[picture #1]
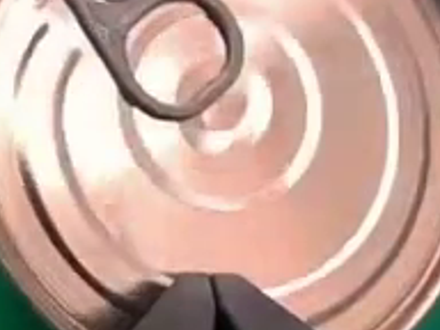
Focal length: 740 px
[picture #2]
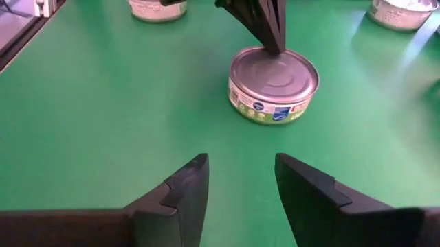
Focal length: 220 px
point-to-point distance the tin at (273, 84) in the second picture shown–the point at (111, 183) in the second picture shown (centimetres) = 16.0
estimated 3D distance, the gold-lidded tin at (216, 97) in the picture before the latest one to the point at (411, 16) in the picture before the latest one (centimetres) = 3.7
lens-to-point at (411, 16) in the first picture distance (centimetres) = 12.3
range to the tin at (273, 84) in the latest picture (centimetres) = 20.7
